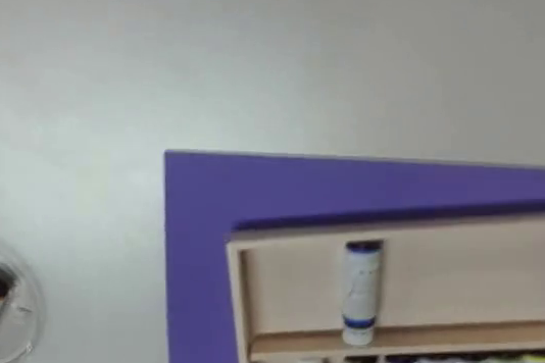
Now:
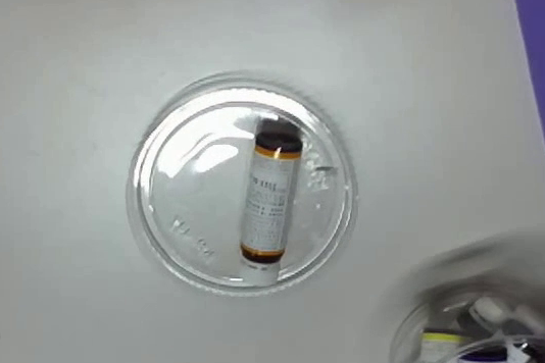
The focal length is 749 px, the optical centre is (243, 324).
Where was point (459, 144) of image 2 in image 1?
[114, 331]
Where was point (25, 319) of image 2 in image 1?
out of view
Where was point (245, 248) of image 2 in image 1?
out of view
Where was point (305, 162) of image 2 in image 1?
[11, 302]
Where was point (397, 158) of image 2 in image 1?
[73, 323]
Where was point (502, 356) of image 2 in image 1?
out of view
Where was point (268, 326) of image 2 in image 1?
out of view
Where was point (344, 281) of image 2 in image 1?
out of view
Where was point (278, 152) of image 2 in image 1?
out of view
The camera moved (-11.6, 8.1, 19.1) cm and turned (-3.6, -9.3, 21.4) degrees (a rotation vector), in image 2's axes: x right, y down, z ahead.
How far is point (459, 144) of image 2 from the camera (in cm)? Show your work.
In image 1: (114, 331)
Lens distortion: small
Without the rotation = (114, 331) rotated by (3.6, 9.3, -21.4) degrees = (237, 309)
Shift in x = 237 - 459 = -222 px
Pixels from centre = 237 - 243 = -6 px
Depth = (focal length * move right - pixels from centre * move ahead) / shift = (749 * (-11.6) - (-6) * 19.1) / (-222) = (-8688.4 - (-114.6)) / (-222) = -8573.8 / (-222) = 38.6 cm
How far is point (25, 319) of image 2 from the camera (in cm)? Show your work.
In image 1: out of view, so can't triangulate
Depth by eye ~ 44.6 cm
